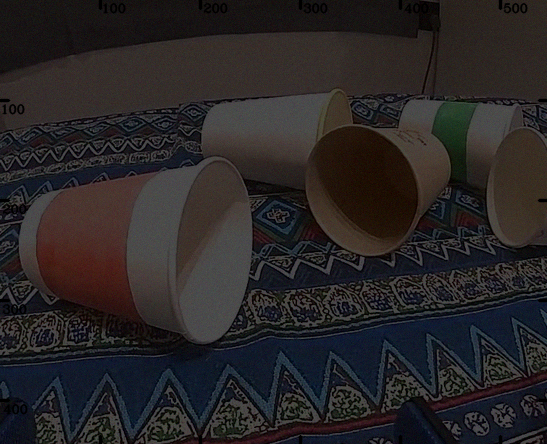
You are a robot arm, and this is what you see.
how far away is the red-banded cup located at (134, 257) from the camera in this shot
around 15.2 centimetres
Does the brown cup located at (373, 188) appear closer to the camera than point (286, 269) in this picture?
no
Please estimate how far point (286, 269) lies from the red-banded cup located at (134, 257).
around 9.7 centimetres
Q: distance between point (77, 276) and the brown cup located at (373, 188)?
around 18.8 centimetres
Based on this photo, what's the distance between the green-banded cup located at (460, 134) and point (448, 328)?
around 16.3 centimetres
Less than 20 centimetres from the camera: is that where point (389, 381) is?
yes
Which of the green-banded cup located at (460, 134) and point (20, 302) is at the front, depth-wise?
point (20, 302)
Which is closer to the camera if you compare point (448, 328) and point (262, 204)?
point (448, 328)
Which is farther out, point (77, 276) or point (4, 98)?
point (4, 98)
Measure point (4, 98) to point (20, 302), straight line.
around 101.2 centimetres
